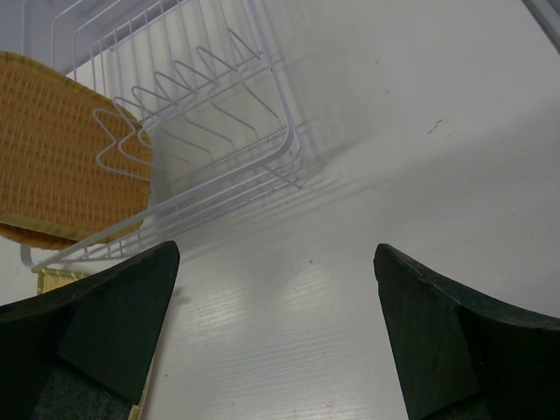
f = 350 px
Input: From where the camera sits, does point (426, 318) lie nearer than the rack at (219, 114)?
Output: Yes.
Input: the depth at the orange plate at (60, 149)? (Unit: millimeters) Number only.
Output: 347
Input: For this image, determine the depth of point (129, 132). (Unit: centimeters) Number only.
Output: 41.3
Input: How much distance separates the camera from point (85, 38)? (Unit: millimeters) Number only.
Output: 532
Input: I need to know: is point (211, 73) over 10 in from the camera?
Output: Yes.
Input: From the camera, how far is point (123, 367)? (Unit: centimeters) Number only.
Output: 10.3
